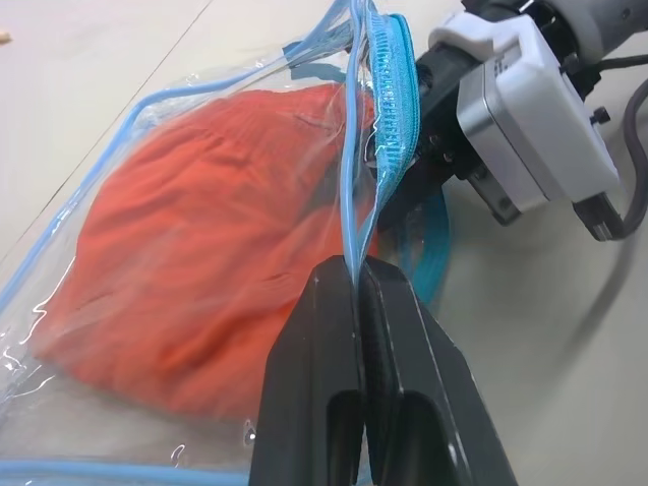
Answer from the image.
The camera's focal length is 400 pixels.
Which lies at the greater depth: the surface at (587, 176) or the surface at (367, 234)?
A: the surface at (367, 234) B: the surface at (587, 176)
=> B
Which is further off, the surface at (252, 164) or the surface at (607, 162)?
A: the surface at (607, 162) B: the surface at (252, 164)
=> B
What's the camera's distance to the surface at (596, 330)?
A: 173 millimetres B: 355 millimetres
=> A
